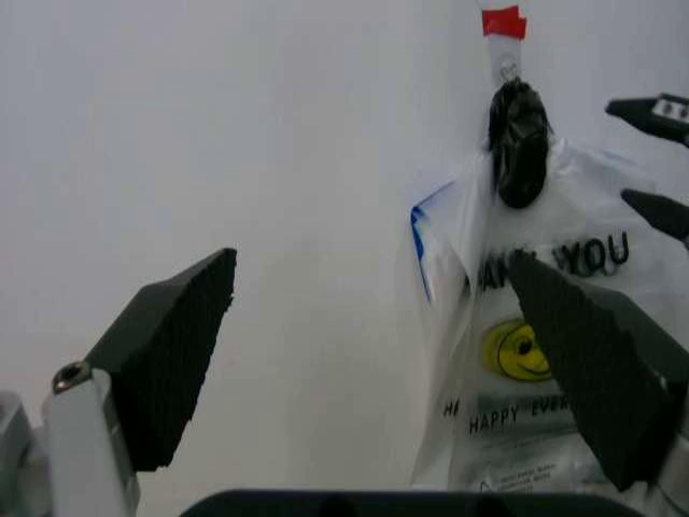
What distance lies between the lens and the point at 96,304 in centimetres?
44.3

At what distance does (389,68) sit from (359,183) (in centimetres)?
11.8

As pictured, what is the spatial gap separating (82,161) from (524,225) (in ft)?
1.865

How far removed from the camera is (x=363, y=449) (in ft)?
1.566

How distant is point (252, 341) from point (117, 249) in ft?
0.631

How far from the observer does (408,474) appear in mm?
485

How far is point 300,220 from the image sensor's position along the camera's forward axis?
0.454 meters

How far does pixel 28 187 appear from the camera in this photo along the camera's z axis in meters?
0.430

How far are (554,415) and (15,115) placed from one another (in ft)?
2.421

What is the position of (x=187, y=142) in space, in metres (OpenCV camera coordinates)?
(-0.198, -0.112, 0.439)

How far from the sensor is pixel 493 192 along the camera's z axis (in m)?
0.452

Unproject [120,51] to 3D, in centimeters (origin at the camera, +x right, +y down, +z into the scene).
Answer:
(-27.8, -19.5, 42.7)

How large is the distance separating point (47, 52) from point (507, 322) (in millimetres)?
633

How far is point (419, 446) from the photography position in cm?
48.3

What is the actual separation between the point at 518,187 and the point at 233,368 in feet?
1.346

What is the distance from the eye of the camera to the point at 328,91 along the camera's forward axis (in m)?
0.447

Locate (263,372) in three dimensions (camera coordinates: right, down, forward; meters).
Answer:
(-0.107, 0.111, 0.462)

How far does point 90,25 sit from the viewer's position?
42.3cm
